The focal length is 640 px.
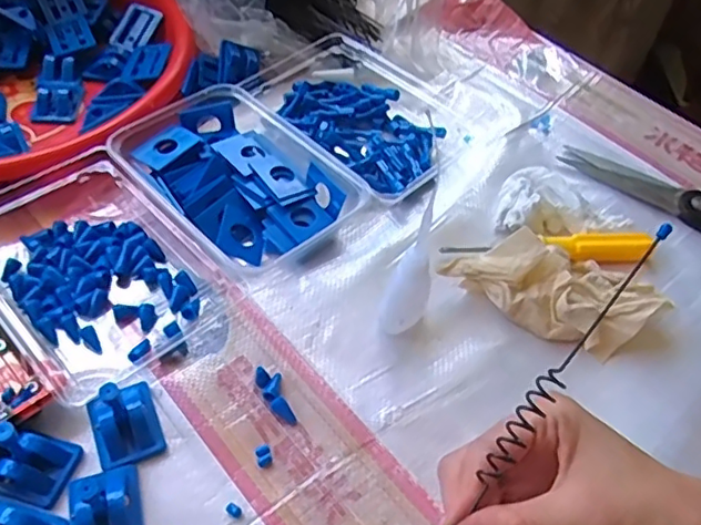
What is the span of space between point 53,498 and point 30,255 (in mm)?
168

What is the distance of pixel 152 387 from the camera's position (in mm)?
373

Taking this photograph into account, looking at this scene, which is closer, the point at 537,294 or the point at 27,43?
the point at 537,294

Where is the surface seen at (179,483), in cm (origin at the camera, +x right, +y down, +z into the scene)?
(-9.0, 11.6, 33.8)

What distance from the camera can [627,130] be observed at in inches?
21.49

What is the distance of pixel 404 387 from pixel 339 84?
277 millimetres

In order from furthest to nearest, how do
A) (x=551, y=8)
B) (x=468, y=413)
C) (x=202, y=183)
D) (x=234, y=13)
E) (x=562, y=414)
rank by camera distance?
(x=551, y=8) > (x=234, y=13) > (x=202, y=183) > (x=468, y=413) > (x=562, y=414)

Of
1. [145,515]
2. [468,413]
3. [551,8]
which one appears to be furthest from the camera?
[551,8]

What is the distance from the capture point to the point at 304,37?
22.41 inches

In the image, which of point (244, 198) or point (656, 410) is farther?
point (244, 198)

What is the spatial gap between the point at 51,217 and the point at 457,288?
0.947 ft

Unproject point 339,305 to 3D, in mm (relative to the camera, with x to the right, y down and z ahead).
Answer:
(-7, 28, 416)

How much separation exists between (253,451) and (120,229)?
0.607 feet

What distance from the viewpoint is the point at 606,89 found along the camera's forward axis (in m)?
0.577

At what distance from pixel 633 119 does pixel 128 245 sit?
1.410 ft

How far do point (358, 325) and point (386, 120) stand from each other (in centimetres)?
19.8

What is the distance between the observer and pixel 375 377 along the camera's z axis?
38.3cm

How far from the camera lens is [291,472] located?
342 mm

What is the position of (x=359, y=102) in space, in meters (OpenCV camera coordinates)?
(0.008, -0.132, 0.530)

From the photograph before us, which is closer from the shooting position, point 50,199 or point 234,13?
point 50,199

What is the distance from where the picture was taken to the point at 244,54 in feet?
1.769

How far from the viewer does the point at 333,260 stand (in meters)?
0.442

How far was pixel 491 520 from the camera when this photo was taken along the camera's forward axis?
260 mm
